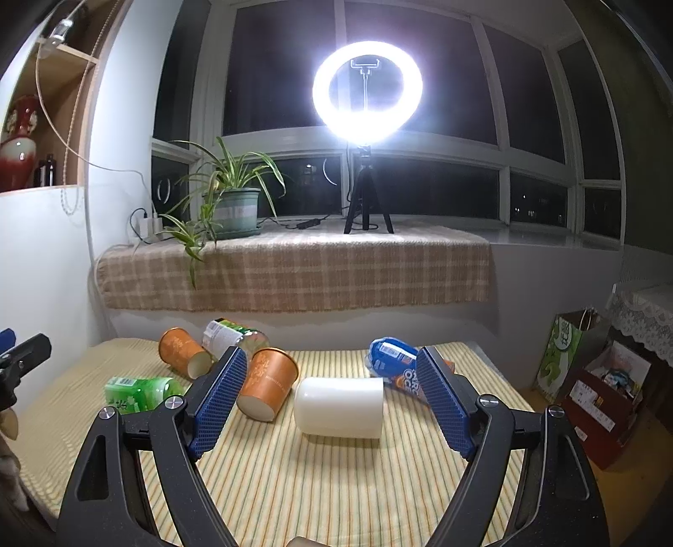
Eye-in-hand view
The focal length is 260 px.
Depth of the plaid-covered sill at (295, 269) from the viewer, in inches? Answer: roughly 18.4 in
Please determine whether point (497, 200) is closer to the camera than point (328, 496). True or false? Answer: false
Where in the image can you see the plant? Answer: (231, 211)
